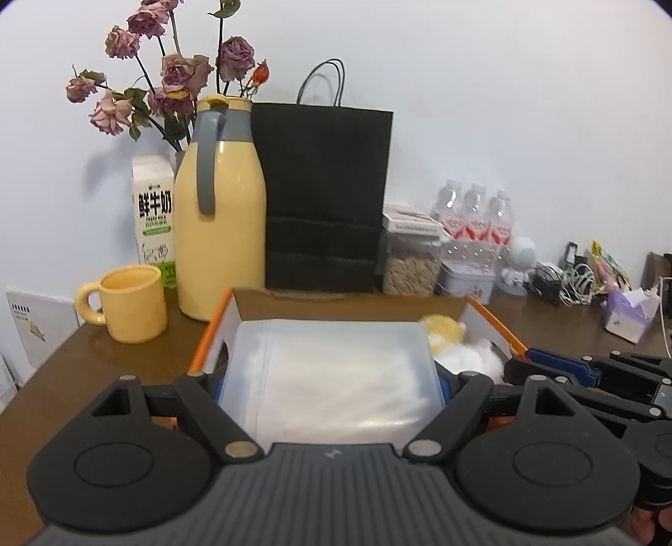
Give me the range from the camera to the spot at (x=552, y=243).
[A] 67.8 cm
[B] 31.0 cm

[A] 67.8 cm

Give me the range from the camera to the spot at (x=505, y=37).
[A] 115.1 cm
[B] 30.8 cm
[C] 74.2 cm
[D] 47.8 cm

[D] 47.8 cm

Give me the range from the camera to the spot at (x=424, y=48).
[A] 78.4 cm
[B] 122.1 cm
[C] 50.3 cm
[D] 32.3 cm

[C] 50.3 cm

